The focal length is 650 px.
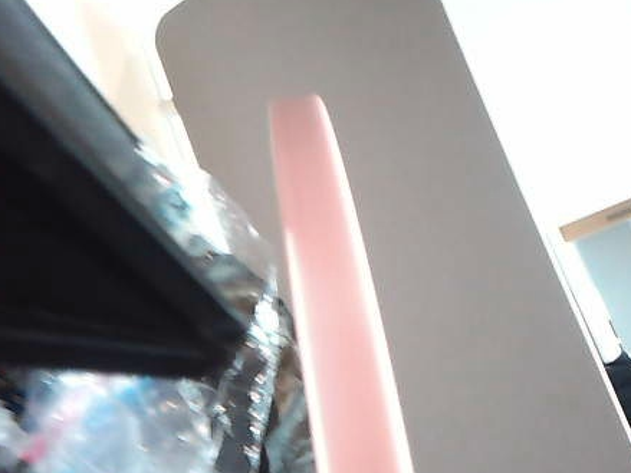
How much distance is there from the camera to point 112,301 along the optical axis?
0.266 ft

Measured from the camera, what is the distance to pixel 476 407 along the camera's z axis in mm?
602

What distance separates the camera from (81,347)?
0.257 ft

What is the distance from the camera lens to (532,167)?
2096mm

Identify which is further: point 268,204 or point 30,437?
point 268,204

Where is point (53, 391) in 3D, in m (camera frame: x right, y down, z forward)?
(-0.080, 0.047, 0.202)

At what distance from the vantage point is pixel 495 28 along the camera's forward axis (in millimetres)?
1858

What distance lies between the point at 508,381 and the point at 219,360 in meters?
0.545

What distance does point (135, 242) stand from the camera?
0.077 m

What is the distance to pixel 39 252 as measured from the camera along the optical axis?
7.5 cm

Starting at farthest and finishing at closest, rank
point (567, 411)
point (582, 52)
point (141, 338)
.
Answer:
1. point (582, 52)
2. point (567, 411)
3. point (141, 338)

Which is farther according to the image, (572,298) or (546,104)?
(546,104)

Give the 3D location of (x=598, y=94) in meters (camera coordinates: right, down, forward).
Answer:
(0.845, -0.425, 1.946)

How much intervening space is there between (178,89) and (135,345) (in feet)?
2.328

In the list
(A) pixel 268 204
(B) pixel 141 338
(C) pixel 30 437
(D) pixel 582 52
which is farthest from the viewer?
(D) pixel 582 52

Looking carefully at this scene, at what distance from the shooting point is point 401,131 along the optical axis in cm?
63.2

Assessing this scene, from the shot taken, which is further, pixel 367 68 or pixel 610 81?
pixel 610 81

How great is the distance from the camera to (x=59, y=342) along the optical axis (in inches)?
3.02

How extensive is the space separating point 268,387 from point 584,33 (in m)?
1.926

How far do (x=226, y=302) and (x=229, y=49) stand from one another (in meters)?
0.673

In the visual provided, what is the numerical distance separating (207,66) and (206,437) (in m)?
0.601

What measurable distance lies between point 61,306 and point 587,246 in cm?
379.1

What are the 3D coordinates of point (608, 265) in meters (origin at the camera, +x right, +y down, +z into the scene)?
(1.593, 0.156, 3.510)
